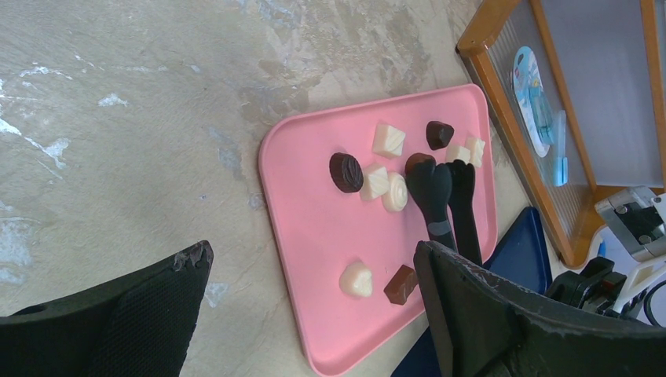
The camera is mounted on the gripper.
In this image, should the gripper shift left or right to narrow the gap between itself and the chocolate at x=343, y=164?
right
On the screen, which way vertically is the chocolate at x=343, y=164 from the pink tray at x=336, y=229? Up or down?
up
